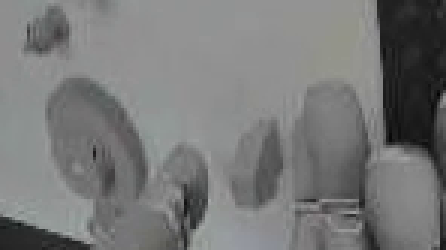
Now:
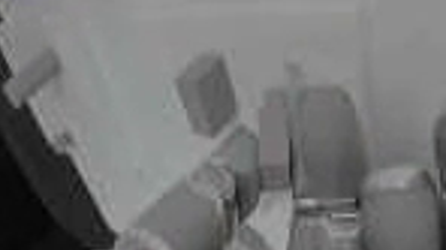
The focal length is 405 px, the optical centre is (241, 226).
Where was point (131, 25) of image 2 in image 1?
out of view
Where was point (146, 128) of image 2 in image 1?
out of view
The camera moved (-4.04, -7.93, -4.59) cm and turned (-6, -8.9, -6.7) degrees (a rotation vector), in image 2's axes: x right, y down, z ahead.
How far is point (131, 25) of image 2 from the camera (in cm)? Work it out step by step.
In image 1: out of view, so can't triangulate
Depth ≈ 18.4 cm
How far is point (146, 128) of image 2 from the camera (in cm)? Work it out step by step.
In image 1: out of view, so can't triangulate
Depth ≈ 23.4 cm
